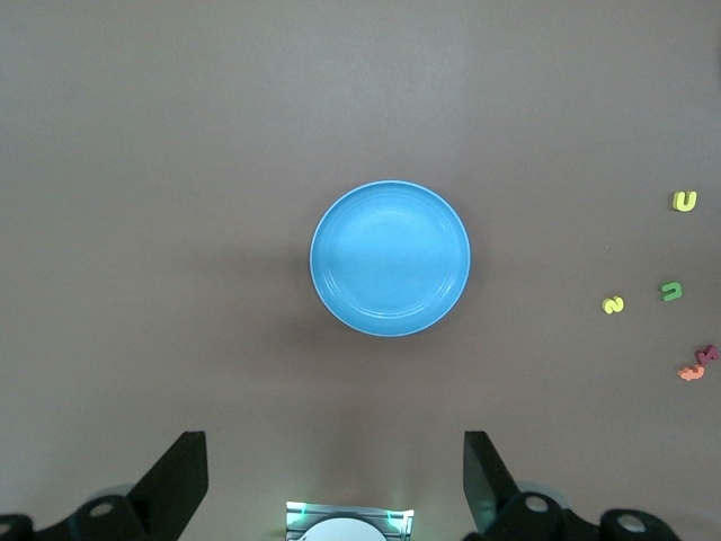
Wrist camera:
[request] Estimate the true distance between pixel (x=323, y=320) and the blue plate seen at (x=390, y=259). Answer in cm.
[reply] 12.1 cm.
